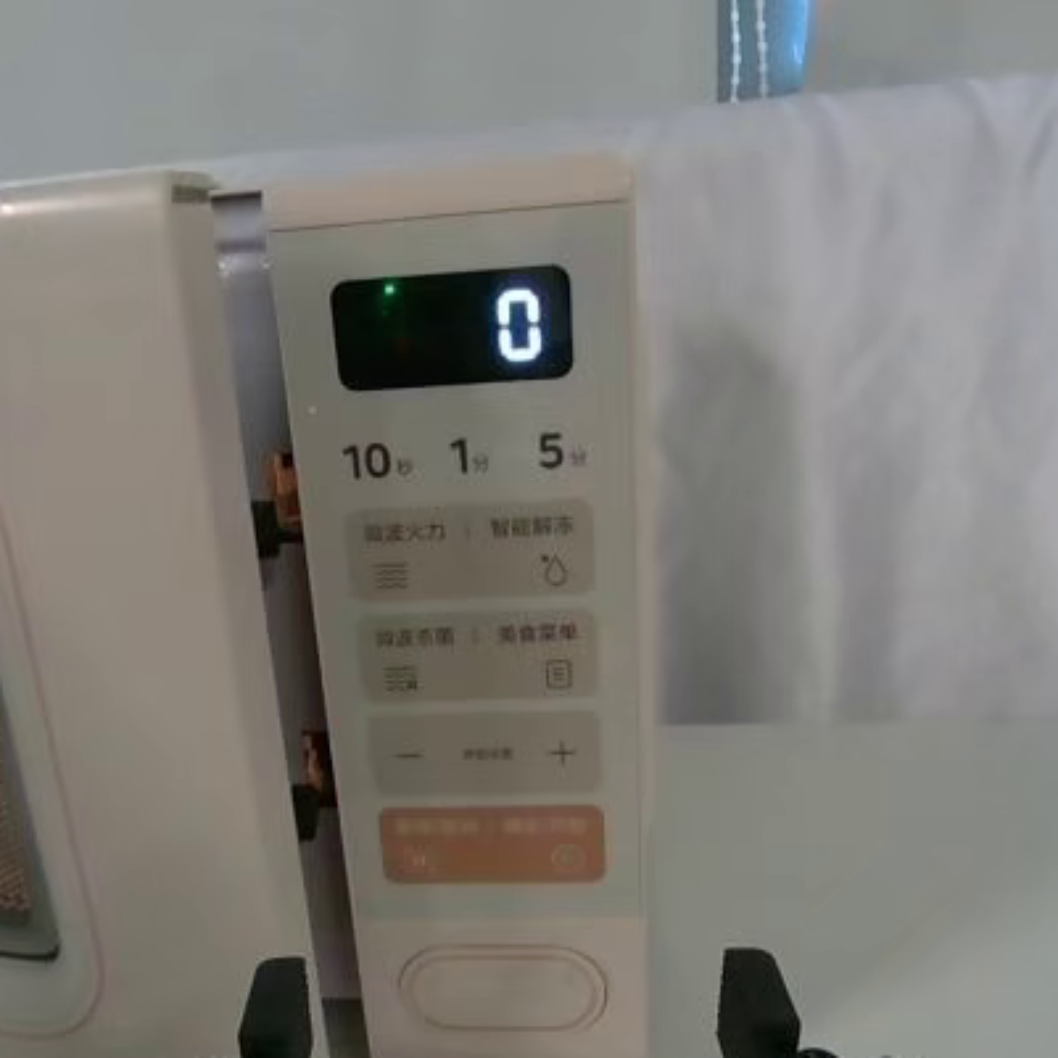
How far away does the button at (457, 988) sit from the point where this was shot? Round it.
29 centimetres

What length does the button at (457, 988) have? Round it.
6 centimetres

